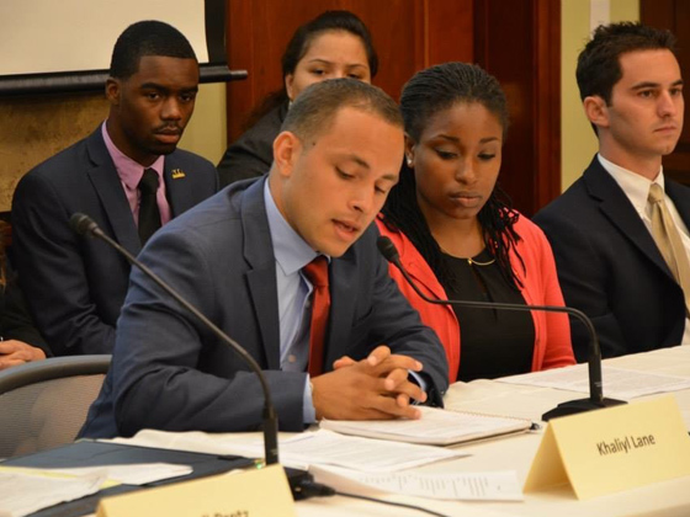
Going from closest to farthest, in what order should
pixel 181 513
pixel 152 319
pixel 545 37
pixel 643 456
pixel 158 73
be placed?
pixel 181 513 < pixel 643 456 < pixel 152 319 < pixel 158 73 < pixel 545 37

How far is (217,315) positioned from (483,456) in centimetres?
77

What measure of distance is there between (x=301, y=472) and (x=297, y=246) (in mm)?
1181

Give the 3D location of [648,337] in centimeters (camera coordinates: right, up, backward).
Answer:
(87, -23, -637)

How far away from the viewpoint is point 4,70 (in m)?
6.98

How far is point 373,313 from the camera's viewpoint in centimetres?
462

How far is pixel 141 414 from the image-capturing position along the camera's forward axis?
3.80 m

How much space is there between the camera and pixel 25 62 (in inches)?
279

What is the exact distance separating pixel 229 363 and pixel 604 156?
9.80 ft

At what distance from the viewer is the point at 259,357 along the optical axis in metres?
4.19

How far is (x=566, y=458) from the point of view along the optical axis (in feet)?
10.1

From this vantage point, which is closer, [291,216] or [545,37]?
[291,216]

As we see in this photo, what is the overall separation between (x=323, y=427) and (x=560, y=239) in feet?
8.90

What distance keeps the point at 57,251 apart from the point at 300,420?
95.3 inches

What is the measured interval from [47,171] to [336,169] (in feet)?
7.28

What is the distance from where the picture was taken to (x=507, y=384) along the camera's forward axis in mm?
4639

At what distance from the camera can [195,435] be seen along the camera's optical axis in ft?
12.2

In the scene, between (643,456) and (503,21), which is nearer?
(643,456)

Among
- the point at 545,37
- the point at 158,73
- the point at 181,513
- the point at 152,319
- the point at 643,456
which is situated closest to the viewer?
the point at 181,513

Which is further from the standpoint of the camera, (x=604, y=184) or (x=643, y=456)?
(x=604, y=184)

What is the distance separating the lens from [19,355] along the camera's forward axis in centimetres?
562

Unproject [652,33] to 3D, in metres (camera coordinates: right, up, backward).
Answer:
(0.98, 0.71, -7.02)

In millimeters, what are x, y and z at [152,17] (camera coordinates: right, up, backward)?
(-654, 817, -7493)
